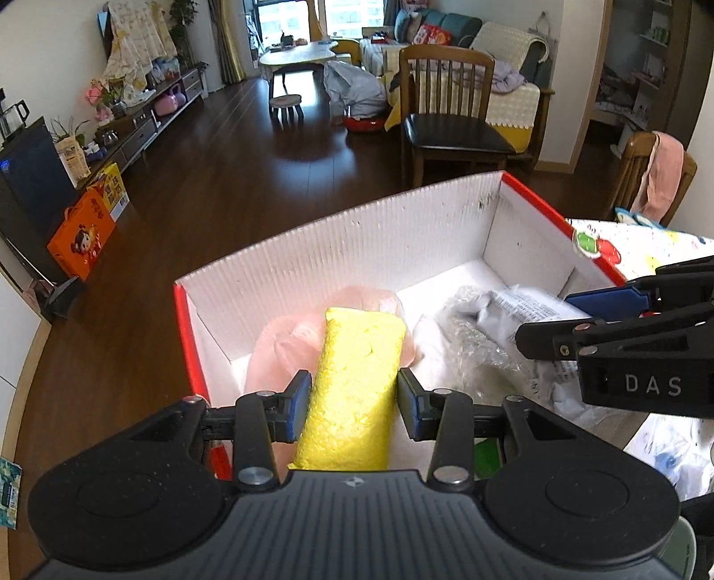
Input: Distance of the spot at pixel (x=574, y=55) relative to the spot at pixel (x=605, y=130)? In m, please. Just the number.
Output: 1.565
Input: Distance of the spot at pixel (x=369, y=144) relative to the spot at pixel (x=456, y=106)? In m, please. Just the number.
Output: 0.782
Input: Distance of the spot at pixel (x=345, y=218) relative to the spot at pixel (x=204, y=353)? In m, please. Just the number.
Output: 0.128
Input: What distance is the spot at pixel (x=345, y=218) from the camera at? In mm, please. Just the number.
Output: 226
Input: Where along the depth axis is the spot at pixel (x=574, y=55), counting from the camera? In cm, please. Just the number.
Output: 115.0
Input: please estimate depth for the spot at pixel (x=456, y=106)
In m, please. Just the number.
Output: 1.336
